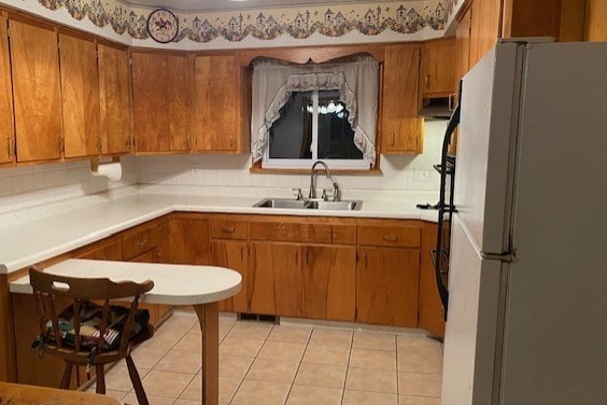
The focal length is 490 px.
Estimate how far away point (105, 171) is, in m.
3.830
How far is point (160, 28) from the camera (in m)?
3.924
